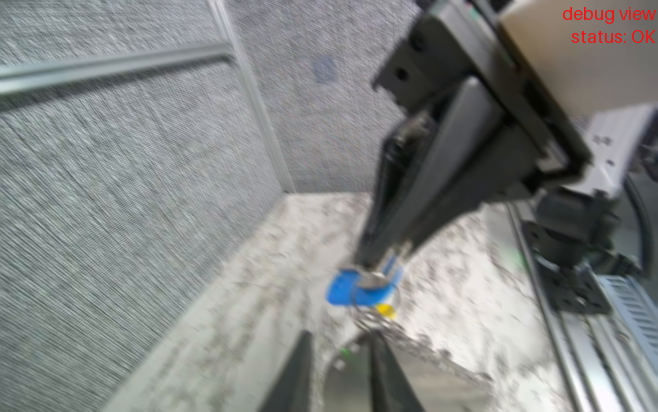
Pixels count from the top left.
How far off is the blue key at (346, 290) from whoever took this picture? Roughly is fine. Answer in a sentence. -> The distance between the lens and the blue key at (346, 290) is 106 mm.
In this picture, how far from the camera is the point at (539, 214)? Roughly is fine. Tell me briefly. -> The scene depth at the point at (539, 214) is 372 mm.
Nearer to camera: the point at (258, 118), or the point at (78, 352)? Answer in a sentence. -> Comparing the point at (258, 118) with the point at (78, 352), the nearer to the camera is the point at (78, 352).
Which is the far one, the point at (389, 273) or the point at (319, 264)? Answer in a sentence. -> From the camera's viewpoint, the farther of the point at (389, 273) and the point at (319, 264) is the point at (319, 264).
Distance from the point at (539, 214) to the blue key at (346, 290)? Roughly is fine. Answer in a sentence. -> The direct distance between the blue key at (346, 290) and the point at (539, 214) works out to 418 mm.
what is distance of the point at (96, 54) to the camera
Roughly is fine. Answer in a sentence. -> The point at (96, 54) lies at roughly 418 mm from the camera.
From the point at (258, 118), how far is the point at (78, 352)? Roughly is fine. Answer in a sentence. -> Measured point to point, the point at (258, 118) and the point at (78, 352) are 697 mm apart.
